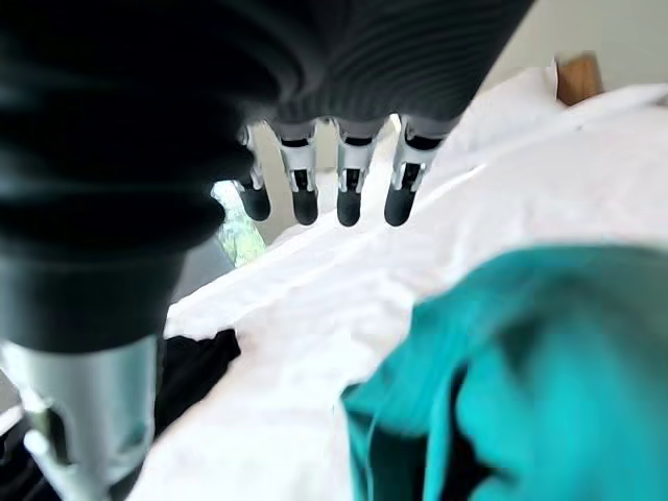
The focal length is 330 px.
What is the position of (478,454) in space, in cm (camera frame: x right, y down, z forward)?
(4.2, 4.9, 8.6)

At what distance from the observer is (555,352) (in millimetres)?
81

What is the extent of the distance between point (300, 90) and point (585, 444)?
94 millimetres

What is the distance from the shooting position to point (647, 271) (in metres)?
0.092

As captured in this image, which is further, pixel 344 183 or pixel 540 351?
pixel 344 183

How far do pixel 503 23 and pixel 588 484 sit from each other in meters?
0.092

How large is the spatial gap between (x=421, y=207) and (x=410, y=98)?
1.930 feet

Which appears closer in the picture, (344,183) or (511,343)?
(511,343)

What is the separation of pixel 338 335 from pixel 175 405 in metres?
0.198

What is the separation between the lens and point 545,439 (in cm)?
7.3

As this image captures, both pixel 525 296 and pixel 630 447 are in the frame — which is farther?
pixel 525 296

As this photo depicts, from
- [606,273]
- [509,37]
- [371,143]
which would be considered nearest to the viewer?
[509,37]

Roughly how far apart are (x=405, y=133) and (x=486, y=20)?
0.189 feet

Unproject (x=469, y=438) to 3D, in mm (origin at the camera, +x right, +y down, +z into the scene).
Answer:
(41, 47, 89)

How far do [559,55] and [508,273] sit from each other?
4.452 feet

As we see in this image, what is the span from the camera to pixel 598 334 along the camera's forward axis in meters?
0.078

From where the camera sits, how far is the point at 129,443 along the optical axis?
0.068 m

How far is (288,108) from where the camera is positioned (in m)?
0.080

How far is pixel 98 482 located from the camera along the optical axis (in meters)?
0.066

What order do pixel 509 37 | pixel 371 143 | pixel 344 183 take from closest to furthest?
1. pixel 509 37
2. pixel 371 143
3. pixel 344 183

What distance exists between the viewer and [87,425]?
0.200ft

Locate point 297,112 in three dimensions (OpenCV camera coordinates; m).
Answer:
(-0.005, -0.038, 0.082)

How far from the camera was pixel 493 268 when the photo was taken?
0.371ft
